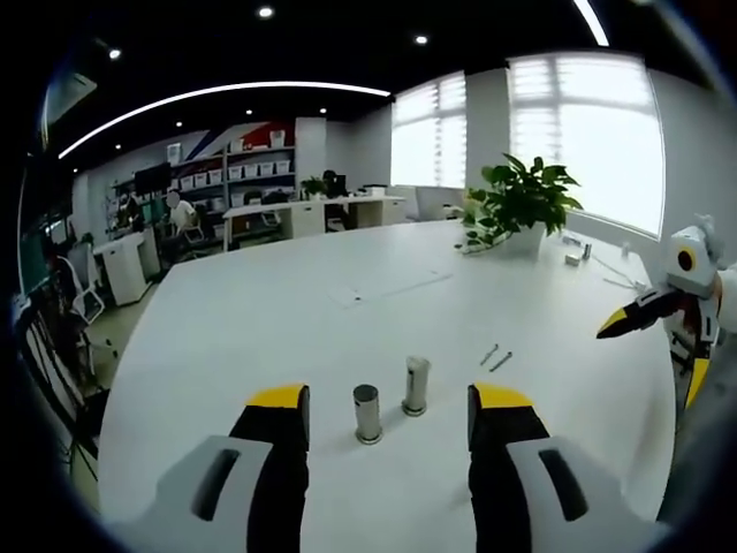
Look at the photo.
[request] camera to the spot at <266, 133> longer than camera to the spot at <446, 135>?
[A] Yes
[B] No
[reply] [A] Yes
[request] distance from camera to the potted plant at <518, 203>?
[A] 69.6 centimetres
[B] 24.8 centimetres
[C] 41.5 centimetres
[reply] [A] 69.6 centimetres
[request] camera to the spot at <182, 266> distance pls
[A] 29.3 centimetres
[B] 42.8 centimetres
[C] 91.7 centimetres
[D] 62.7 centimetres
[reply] [D] 62.7 centimetres
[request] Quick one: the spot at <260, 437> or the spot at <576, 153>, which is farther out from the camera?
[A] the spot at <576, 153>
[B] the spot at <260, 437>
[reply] [A] the spot at <576, 153>
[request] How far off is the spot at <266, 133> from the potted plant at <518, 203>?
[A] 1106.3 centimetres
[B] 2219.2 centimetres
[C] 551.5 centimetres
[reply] [C] 551.5 centimetres
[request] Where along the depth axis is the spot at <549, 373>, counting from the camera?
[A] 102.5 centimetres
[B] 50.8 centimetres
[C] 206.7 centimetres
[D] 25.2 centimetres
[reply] [D] 25.2 centimetres
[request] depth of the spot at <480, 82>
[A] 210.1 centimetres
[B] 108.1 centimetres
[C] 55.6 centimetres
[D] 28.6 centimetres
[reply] [A] 210.1 centimetres
